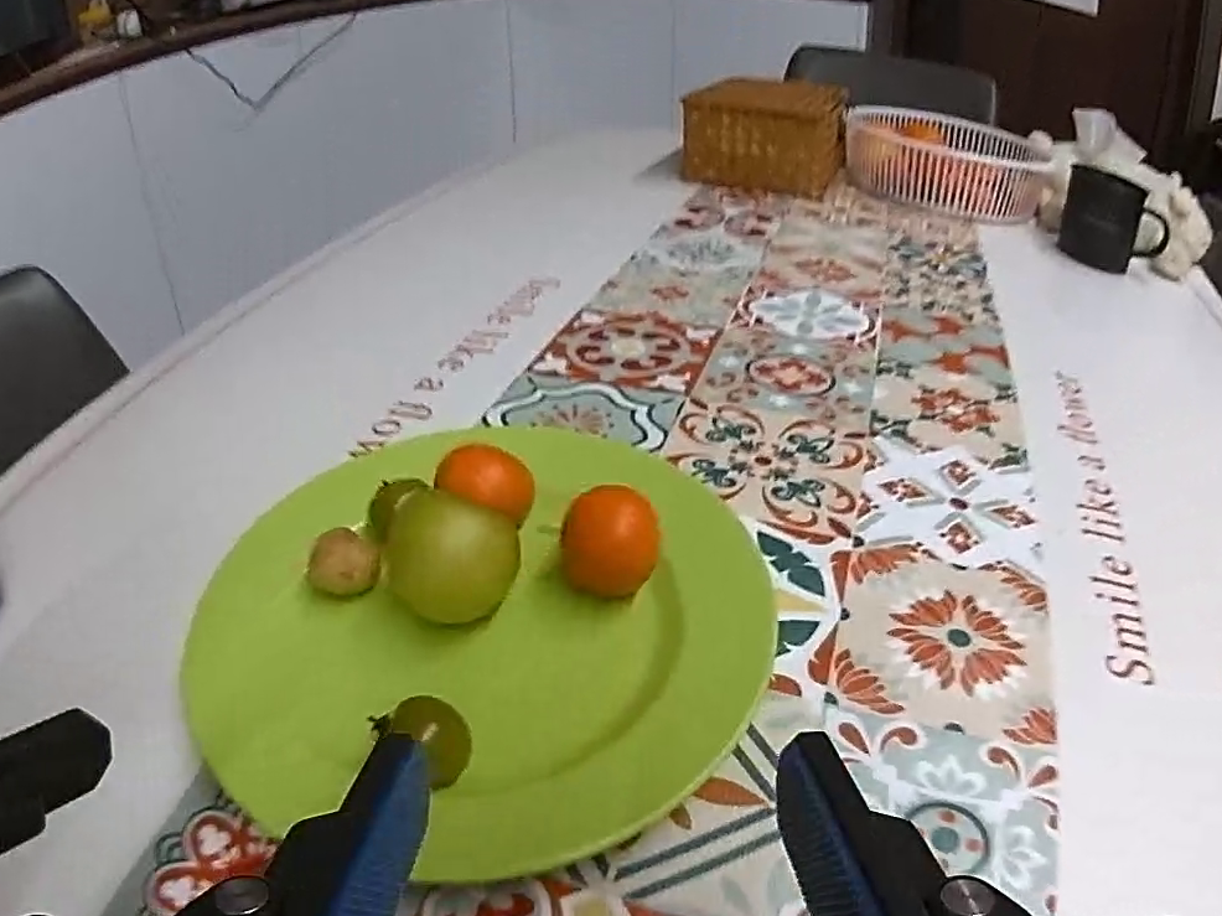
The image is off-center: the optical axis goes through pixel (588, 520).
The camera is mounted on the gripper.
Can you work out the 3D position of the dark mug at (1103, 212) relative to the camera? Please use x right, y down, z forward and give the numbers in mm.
485, -320, 575
